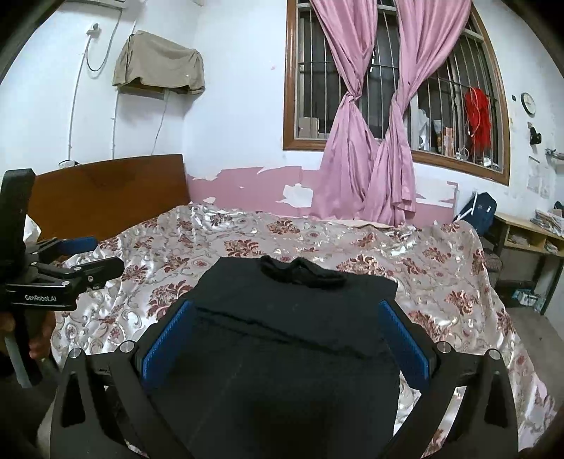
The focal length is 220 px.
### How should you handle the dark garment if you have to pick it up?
Grip a fold of the fabric gently and lift it slowly so it doesn't snag or drag the sheet along.

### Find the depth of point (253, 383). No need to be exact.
The depth is 30 centimeters.

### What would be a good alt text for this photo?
A bed with a floral sheet and a dark garment laid out on it, beneath a barred window with pink curtains.

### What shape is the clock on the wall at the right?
Round

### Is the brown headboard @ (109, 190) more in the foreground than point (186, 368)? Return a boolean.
false

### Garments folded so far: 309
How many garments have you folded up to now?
You have folded 309 garments so far.

